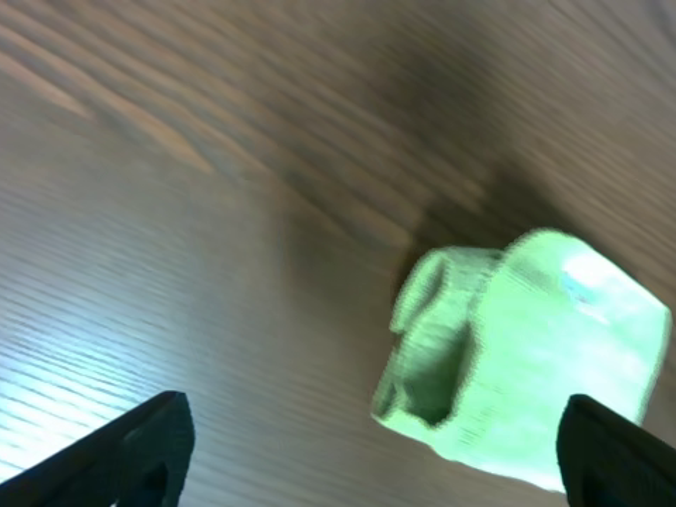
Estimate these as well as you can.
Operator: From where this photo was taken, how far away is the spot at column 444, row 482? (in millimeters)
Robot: approximately 264 mm
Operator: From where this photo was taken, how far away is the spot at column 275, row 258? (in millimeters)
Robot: approximately 242 mm
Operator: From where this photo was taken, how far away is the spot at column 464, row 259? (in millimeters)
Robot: approximately 215 mm
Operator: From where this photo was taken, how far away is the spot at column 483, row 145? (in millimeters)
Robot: approximately 272 mm
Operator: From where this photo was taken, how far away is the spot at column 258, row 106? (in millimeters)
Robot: approximately 241 mm
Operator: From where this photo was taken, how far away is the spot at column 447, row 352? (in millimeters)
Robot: approximately 223 mm
